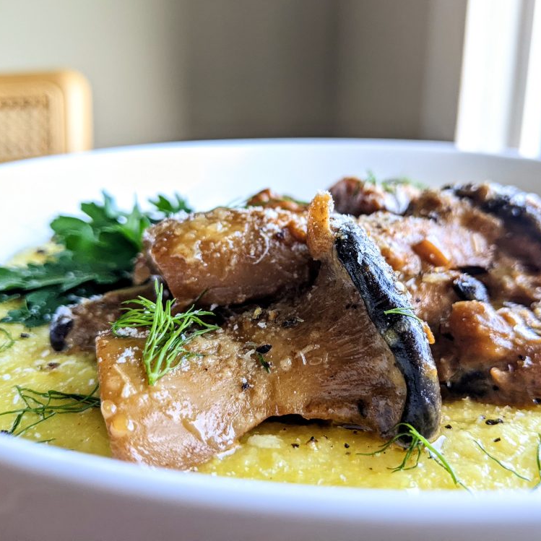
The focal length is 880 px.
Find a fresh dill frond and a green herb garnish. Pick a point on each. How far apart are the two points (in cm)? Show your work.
Fresh dill frond: at (164, 331), depth ≈ 17.6 cm
Green herb garnish: at (70, 266), depth ≈ 24.1 cm
Gap in the image plane ≈ 3.8 cm
Depth gap = 24.1 - 17.6 = 6.5 cm
Distance = √(gap in the image plane² + depth gap²) = √(3.8² + 6.5²) = 7.5 cm
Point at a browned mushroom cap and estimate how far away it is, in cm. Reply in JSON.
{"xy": [298, 355], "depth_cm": 17.9}
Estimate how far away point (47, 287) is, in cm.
23.2
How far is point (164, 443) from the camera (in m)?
0.164
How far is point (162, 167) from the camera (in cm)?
32.9
